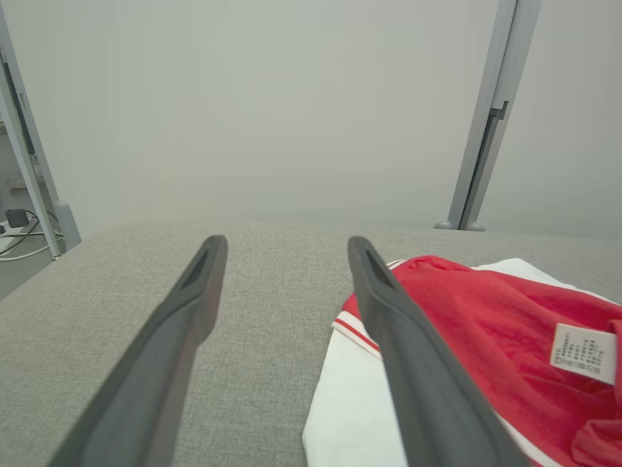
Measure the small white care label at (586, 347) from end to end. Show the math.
Actual size ≈ 2.5 cm
Edges: (581, 374), (590, 329)
Size in pixels = √((590 − 581)² + (374 − 329)²) = 46 px
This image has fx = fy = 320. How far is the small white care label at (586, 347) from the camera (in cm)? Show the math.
Distance = focal length × actual size ÷ size in pixels = 320 × 2.5 ÷ 46 = 17.4 cm
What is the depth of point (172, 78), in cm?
64.9
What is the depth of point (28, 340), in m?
0.260
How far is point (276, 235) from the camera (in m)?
0.416
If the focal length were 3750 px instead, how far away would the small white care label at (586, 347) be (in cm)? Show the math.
Distance = focal length × actual size ÷ size in pixels = 3750 × 2.5 ÷ 46 = 203.8 cm
